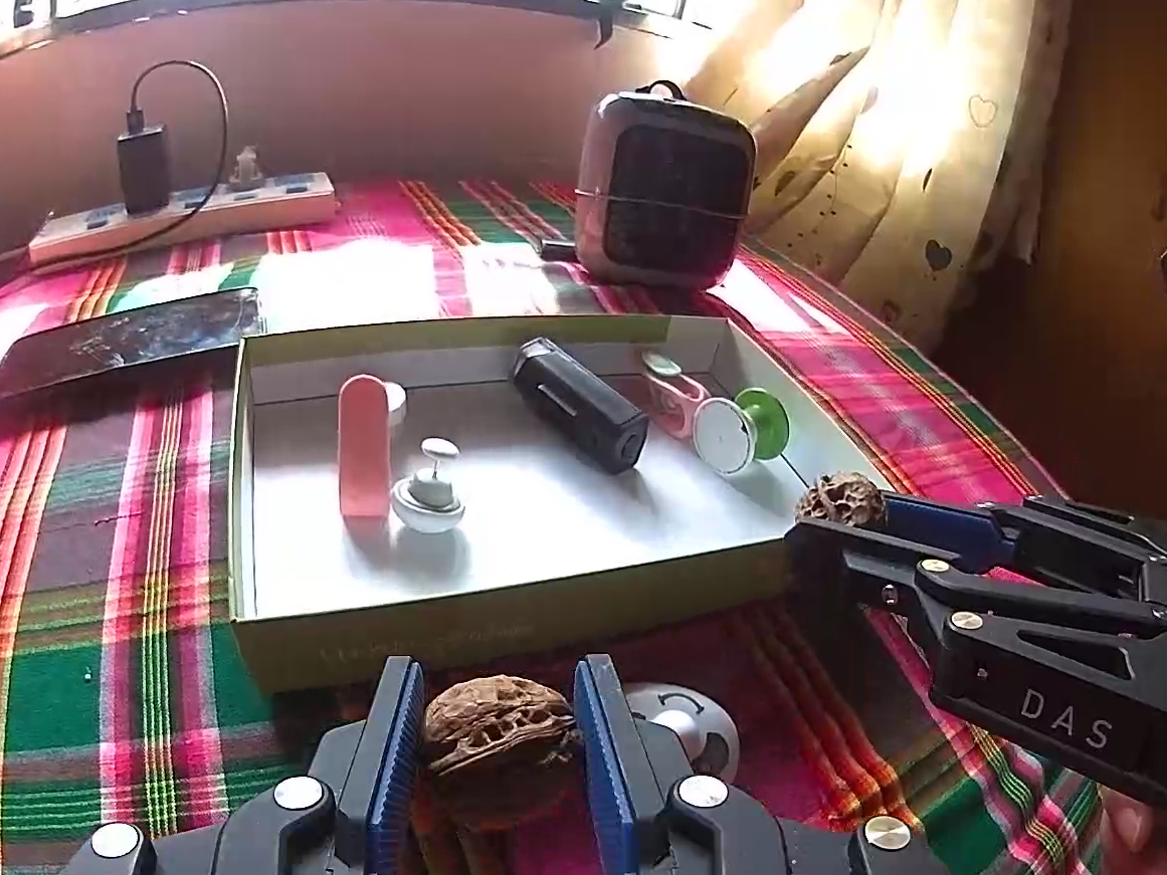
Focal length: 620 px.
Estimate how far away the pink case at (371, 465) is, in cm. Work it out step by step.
True span ≈ 5.2 cm
Edge pixels: (371, 375), (371, 522)
Span in pixels = 522 - 375 = 147 px
Depth = focal length × true span / span in pixels = 620 × 5.2 / 147 = 21.9 cm
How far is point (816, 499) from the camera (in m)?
0.16
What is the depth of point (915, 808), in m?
0.15
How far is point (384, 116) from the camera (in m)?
0.53
